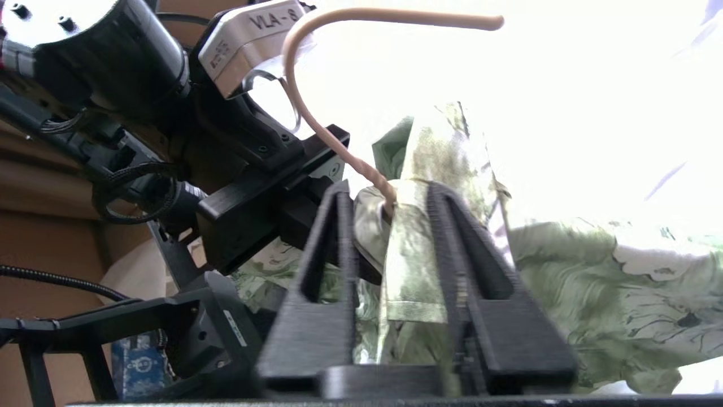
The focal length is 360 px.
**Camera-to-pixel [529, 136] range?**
I'd estimate 48.4 cm.

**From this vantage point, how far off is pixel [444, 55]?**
Maybe 55.7 cm.

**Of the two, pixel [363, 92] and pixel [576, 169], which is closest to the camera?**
Pixel [576, 169] is closest.

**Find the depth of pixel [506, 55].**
51.9 cm, roughly.

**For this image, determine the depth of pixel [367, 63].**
Around 61.1 cm.

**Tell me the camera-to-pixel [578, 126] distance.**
I'd estimate 46.2 cm.

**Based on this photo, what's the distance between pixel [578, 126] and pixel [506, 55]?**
Roughly 14.6 cm.

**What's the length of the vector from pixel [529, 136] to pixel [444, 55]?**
roughly 18.3 cm

